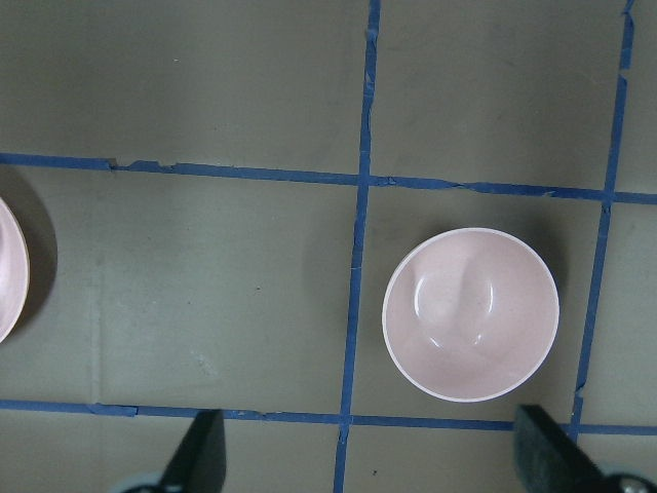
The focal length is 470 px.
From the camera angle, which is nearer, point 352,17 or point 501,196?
point 352,17

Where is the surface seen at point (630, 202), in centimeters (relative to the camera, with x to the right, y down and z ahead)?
(28.3, -3.9, 45.3)

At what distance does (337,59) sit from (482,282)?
0.25 m

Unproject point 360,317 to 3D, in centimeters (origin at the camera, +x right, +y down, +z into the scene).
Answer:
(2.5, 7.2, 46.1)

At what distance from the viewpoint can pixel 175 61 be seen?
0.42m

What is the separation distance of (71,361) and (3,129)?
0.731 feet

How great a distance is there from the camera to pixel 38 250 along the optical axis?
1.443 feet

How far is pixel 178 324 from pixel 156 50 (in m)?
0.25

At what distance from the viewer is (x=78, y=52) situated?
1.375 ft

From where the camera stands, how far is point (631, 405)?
48.2 centimetres

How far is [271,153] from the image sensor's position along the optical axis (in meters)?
0.43

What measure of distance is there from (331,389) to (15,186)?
13.82 inches

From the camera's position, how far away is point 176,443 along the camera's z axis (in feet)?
1.55

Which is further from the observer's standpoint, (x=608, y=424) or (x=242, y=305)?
(x=608, y=424)

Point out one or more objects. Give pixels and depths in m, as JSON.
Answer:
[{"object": "bowl", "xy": [472, 312], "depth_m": 0.459}]

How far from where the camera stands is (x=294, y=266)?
0.45 metres

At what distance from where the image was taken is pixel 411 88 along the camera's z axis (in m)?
0.43

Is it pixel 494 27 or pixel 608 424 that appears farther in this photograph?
pixel 608 424
